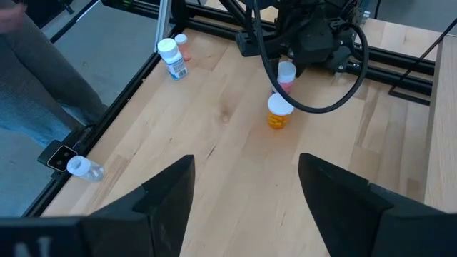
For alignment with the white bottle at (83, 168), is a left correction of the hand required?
yes
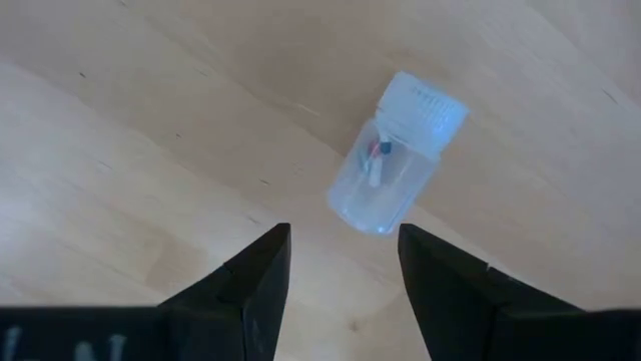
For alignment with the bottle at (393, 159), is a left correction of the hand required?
no
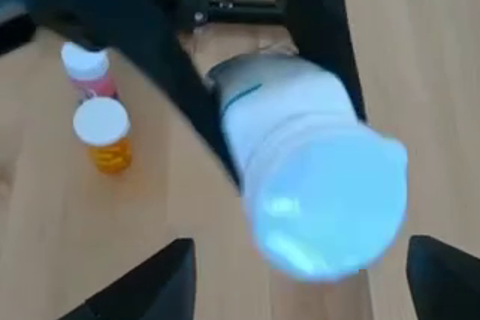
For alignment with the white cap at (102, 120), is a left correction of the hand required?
yes
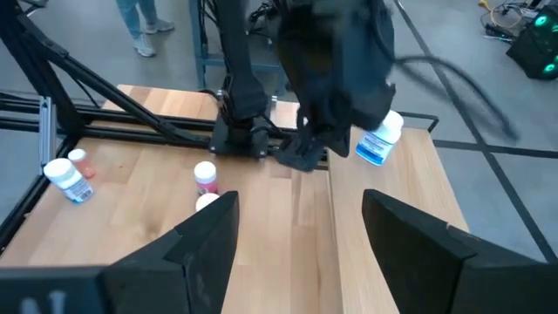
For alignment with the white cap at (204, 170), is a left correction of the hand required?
yes
